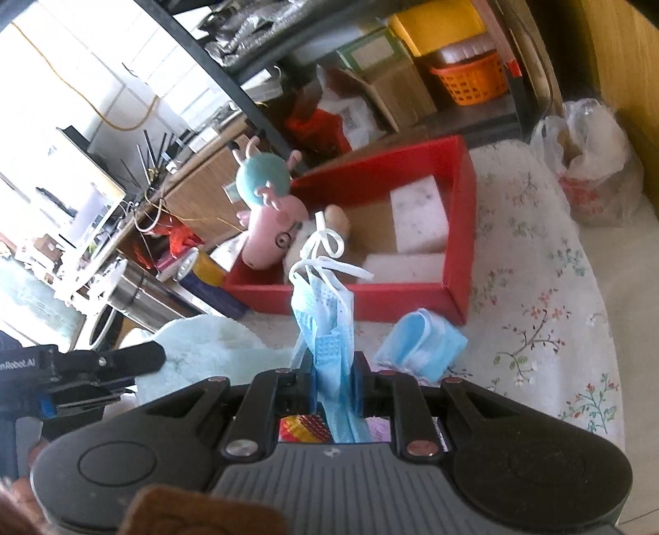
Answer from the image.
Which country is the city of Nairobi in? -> Nairobi is in Kenya.
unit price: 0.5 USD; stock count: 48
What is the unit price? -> 0.5 USD
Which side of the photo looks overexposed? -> The left side, mainly the upper left
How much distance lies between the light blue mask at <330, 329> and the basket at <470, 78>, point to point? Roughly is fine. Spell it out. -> seventy-two centimetres
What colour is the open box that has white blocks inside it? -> Red
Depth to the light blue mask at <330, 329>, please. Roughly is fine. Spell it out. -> twelve centimetres
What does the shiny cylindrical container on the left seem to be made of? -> Metal
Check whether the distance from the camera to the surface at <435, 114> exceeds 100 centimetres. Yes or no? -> no
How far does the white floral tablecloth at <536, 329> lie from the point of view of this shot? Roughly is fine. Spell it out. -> twenty centimetres
